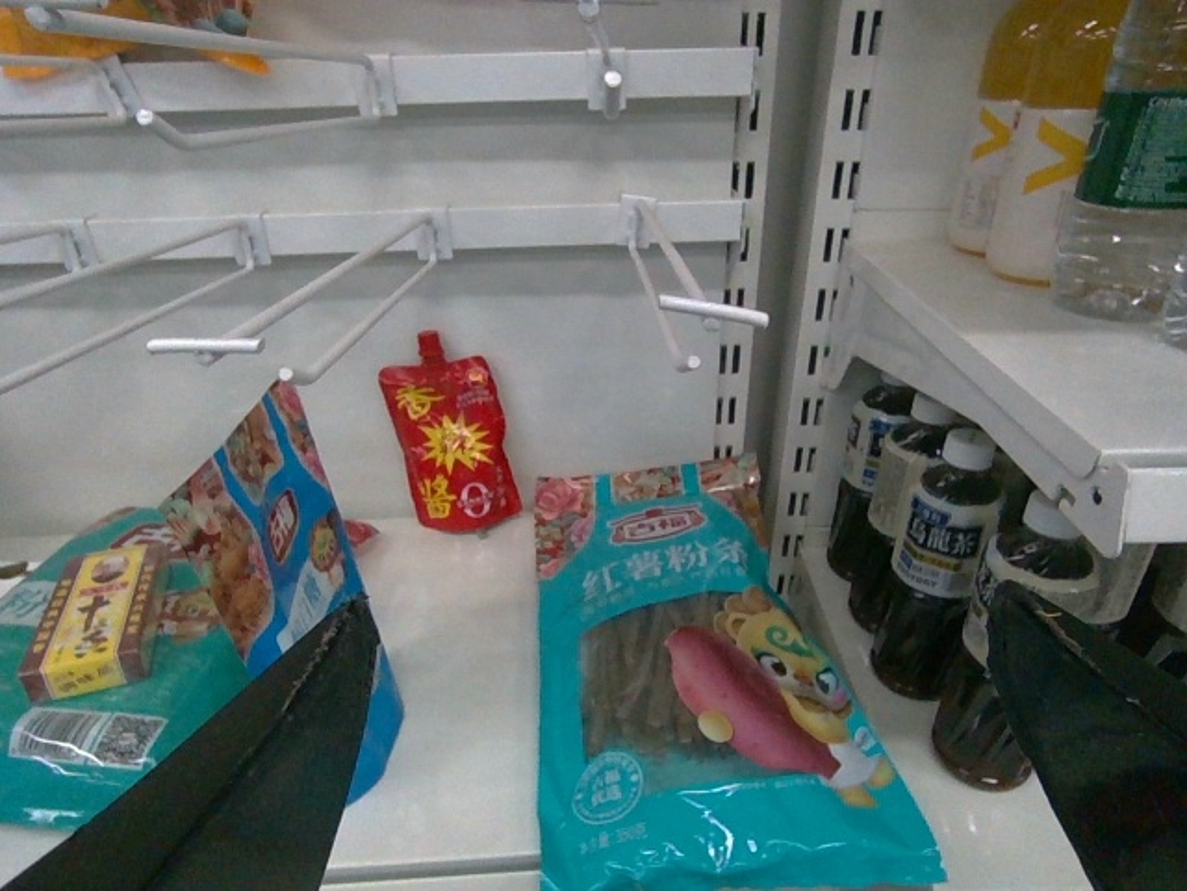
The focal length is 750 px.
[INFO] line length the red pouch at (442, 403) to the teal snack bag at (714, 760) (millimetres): 367
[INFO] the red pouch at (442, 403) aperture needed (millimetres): 93
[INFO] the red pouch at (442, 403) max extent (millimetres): 178
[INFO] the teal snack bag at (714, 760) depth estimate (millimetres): 406
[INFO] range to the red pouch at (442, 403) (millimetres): 630
